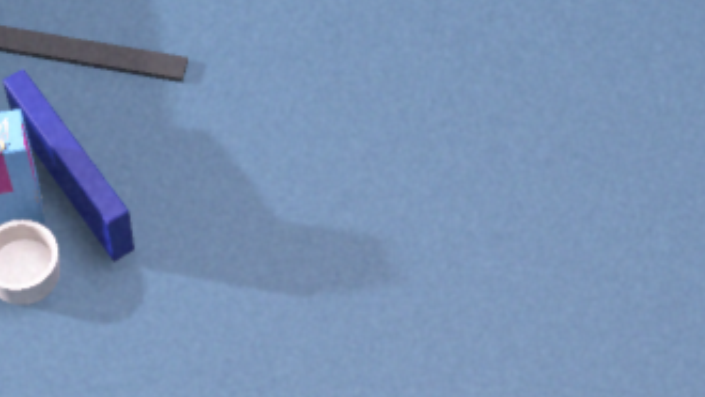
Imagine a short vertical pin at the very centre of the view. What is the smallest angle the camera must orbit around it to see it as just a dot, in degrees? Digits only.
29
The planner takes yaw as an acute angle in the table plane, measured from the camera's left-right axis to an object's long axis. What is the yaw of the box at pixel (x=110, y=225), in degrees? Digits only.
53
